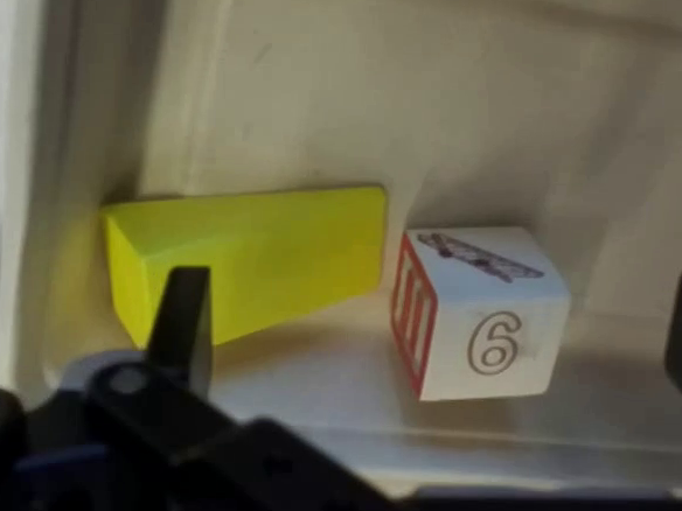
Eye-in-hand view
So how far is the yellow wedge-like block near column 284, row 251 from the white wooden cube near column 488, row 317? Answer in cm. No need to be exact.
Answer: 5 centimeters
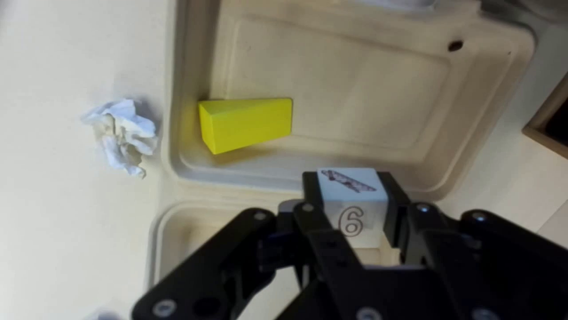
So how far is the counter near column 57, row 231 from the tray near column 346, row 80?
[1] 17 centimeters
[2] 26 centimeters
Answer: 2
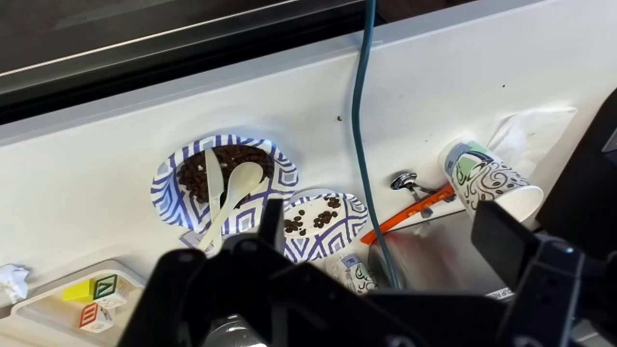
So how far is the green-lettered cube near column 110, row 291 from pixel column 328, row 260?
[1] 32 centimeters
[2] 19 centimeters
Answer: 1
